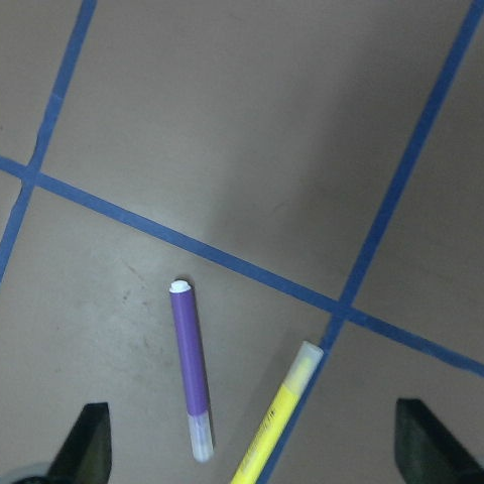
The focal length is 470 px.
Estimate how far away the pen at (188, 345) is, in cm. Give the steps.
Physical span ≈ 13.9 cm
Edge pixels: (180, 281), (205, 459)
Span in the image = √((205 - 180)² + (459 - 281)²) = 180 px
Depth = focal length · physical span / span in the image = 470 · 13.9 / 180 = 36.3 cm
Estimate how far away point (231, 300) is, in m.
0.342
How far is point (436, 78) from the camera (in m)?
0.312
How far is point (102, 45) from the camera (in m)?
0.322
